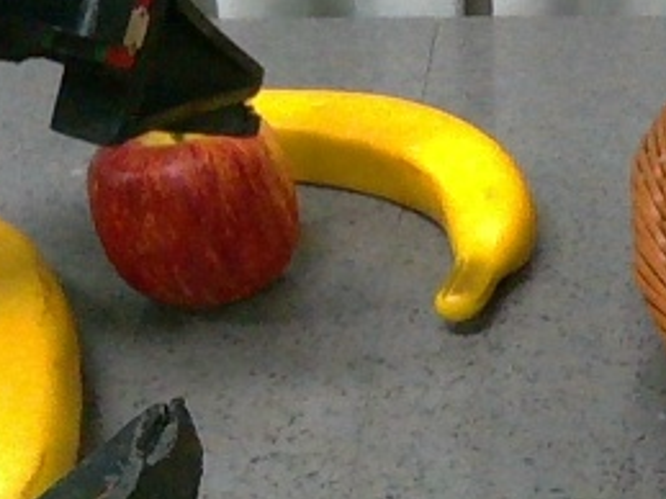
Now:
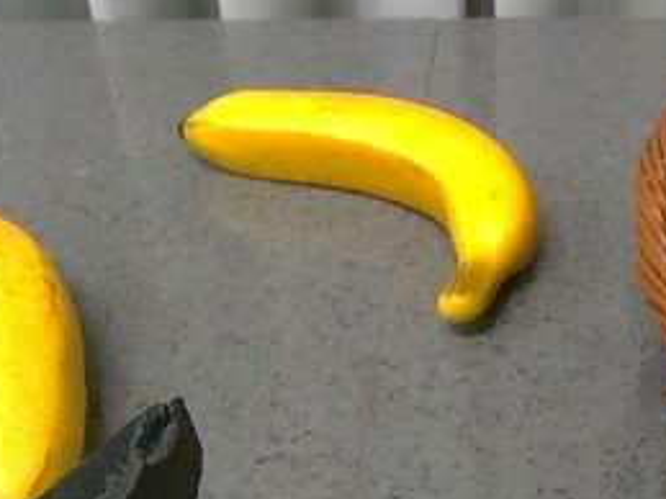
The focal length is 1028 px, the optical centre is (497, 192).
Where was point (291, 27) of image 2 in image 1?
[289, 25]
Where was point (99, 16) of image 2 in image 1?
hidden
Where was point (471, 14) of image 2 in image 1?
[470, 12]
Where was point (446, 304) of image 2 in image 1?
[442, 303]
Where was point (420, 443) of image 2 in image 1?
[416, 442]
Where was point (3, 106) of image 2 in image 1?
[0, 106]
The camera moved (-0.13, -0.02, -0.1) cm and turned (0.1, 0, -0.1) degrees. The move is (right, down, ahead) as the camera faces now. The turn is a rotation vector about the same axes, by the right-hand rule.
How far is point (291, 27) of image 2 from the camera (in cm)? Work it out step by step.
Match in image 1: (289, 25)
Lens distortion: small
Corrected for the turn = (289, 25) rotated by (-0.1, 0, 0.1) degrees = (289, 26)
Shift in x = 289 − 291 = -2 px, too small to triangulate
Depth ≈ 63.6 cm
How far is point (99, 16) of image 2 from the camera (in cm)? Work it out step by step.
Match in image 1: hidden, so can't triangulate
Depth ≈ 65.3 cm
